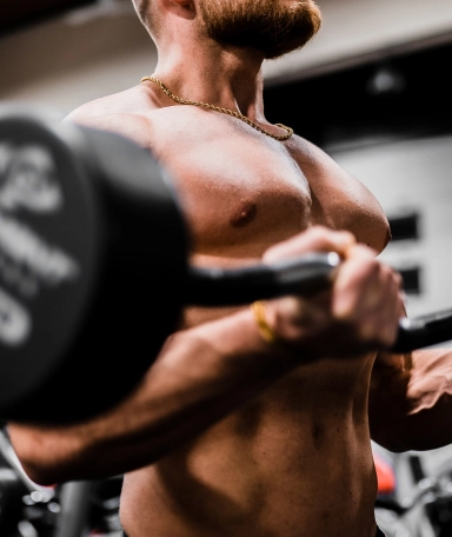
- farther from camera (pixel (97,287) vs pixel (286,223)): Pixel (286,223).
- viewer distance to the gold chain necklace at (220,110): 1.235 metres.
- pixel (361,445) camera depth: 1.154 metres.
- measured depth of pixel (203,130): 1.141 metres.
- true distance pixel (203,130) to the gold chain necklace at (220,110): 0.100 metres.
